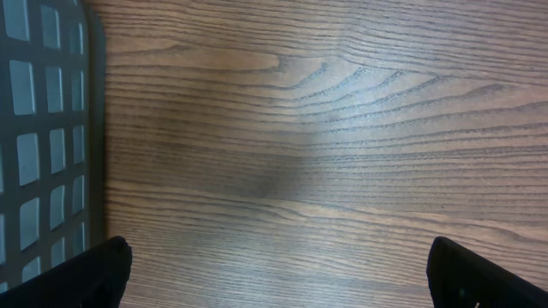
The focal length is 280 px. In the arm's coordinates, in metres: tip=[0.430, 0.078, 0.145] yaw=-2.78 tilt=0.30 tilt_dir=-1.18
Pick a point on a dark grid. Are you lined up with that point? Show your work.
Dark grid: at (29, 51)
Going straight down, the gripper lands at: (276, 165)
Gap right in the image: about -0.124 m
Gap up in the image: about 0.077 m
Image right, in the arm's axes = (cos(yaw), sin(yaw)) = (cos(-2.78), sin(-2.78)) = (-0.935, -0.354)
Image up, in the arm's axes = (-sin(yaw), cos(yaw)) = (0.354, -0.935)
Move = gap right * image right + gap up * image up = -0.124 * (-0.935, -0.354) + 0.077 * (0.354, -0.935) = (0.143, -0.028) m
Target = tip + move = (0.430, 0.078) + (0.143, -0.028) = (0.573, 0.050) m
Distance to move = sqrt(0.143^2 + (-0.028)^2) = 0.146 m
Lined up (within 0.02 m)? 0.146 >= 0.02, so no
